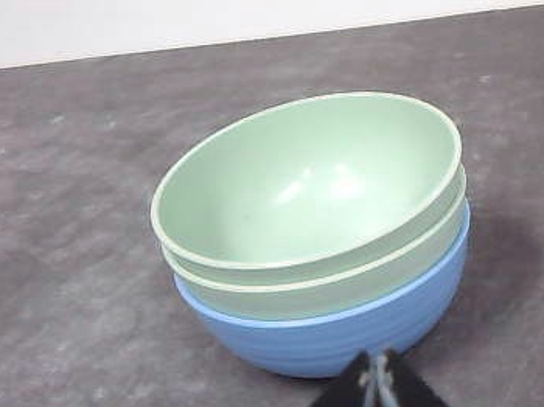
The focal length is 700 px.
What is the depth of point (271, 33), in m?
0.802
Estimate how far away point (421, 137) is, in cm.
32.4
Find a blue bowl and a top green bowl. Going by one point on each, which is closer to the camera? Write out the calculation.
Blue bowl: at (311, 348), depth: about 27.4 cm
Top green bowl: at (314, 185), depth: about 37.3 cm
Compare the depths: 27.4 < 37.3
Closer: blue bowl
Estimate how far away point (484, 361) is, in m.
0.307
